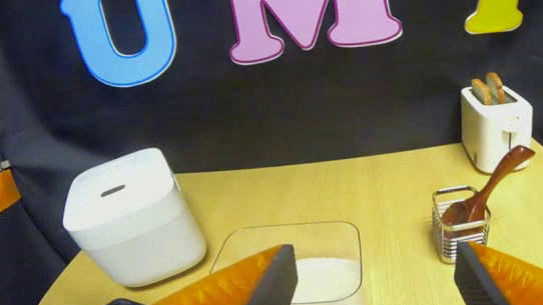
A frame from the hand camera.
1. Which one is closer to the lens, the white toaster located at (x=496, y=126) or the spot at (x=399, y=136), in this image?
The white toaster located at (x=496, y=126)
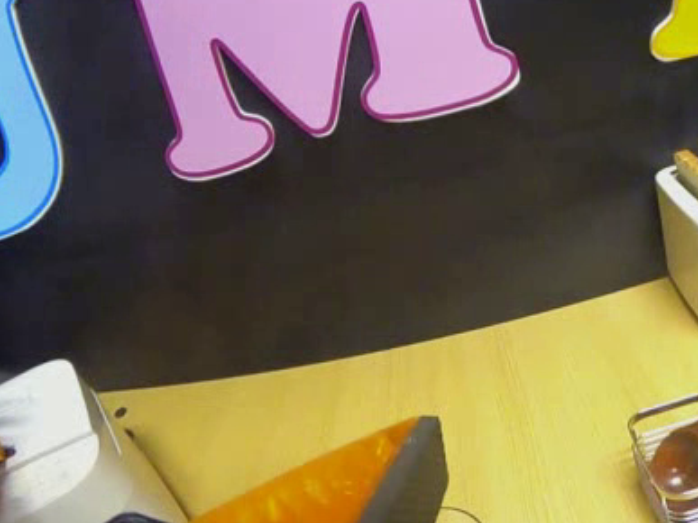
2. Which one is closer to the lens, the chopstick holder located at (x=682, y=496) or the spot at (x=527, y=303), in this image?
The chopstick holder located at (x=682, y=496)
